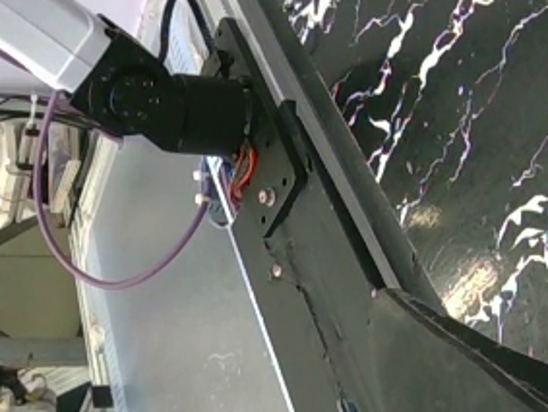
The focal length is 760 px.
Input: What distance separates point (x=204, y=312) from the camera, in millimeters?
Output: About 679 mm from the camera.
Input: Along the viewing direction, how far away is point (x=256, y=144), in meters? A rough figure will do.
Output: About 0.59 m from the camera.
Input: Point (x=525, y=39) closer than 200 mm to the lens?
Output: no
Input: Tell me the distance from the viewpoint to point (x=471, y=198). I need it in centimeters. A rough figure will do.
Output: I'd say 40 cm.
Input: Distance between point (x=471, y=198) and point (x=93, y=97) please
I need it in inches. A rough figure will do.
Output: Estimated: 11 in.
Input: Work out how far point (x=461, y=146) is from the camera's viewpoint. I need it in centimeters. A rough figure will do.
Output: The depth is 41 cm.
